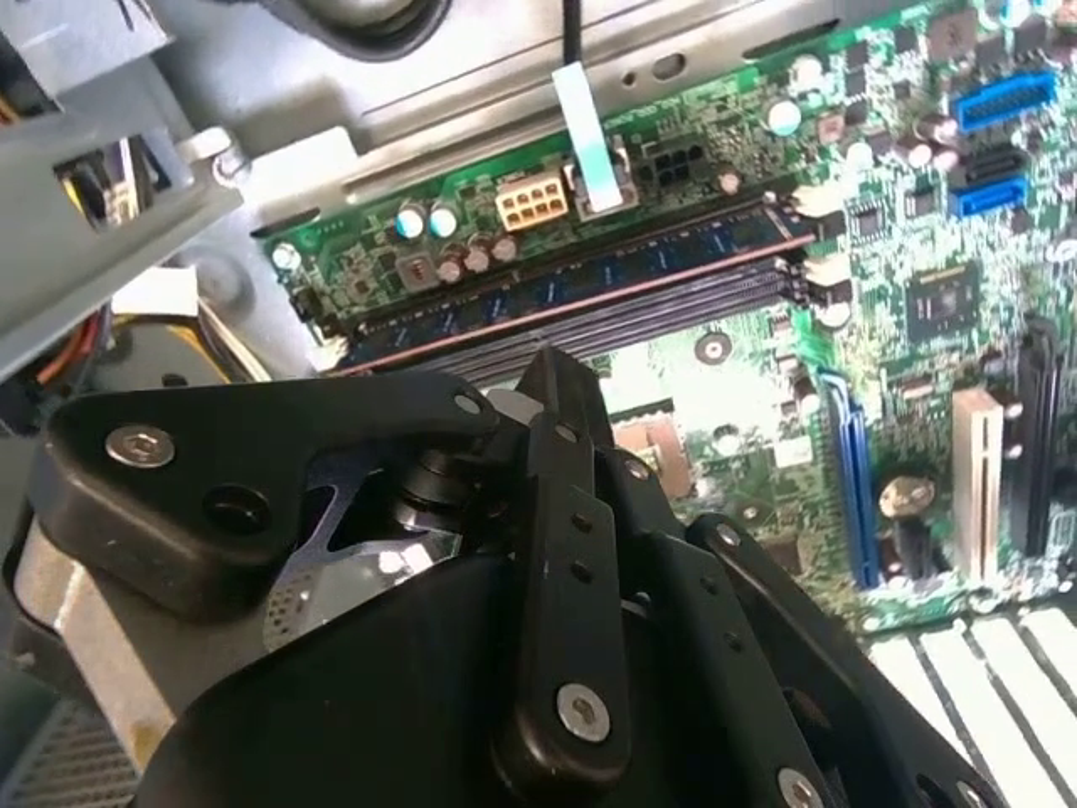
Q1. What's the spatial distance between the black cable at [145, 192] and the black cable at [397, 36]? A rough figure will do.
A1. About 85mm apart.

